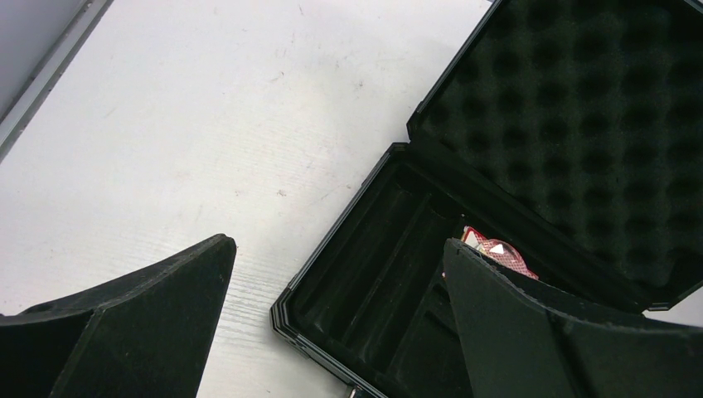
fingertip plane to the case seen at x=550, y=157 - 176mm
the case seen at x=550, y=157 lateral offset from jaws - right 200mm
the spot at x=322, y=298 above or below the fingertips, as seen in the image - below
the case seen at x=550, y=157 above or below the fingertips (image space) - above
